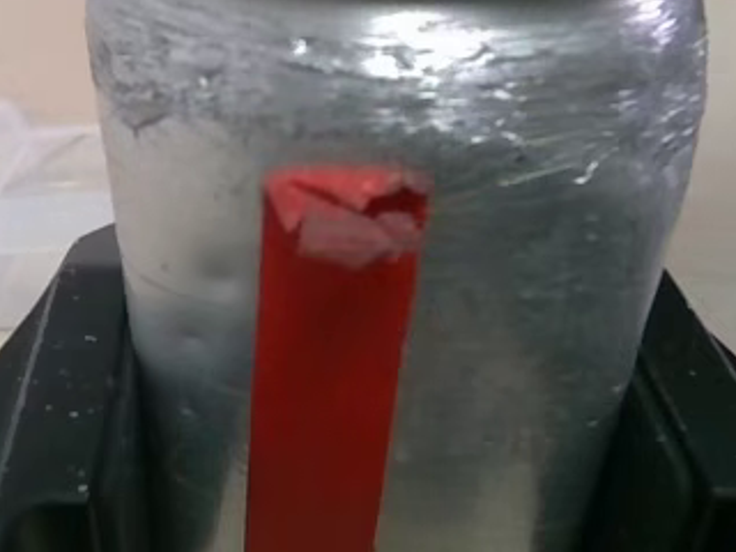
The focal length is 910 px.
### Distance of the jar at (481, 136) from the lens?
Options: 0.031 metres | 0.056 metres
0.056 metres

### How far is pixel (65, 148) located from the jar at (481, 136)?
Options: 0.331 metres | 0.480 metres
0.331 metres

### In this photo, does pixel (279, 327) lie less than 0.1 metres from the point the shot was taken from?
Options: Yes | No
Yes

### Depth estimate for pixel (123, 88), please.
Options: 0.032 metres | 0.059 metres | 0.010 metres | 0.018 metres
0.059 metres

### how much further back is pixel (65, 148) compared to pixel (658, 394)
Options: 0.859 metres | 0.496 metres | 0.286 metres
0.286 metres

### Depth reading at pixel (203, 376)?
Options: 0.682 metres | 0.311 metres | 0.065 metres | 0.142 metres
0.065 metres

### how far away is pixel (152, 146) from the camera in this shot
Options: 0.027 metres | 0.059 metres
0.059 metres

